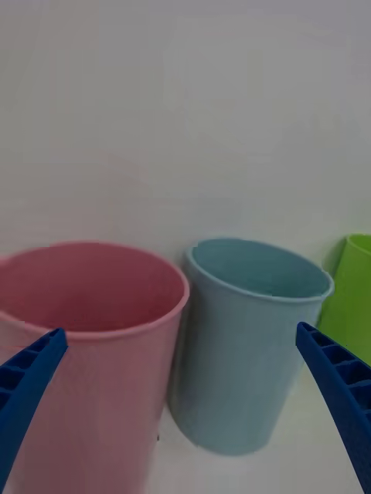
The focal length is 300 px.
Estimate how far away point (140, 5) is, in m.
0.275
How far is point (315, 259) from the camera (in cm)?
52.7
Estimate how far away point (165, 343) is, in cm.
23.8
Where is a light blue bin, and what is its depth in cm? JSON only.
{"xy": [250, 340], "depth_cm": 29.9}
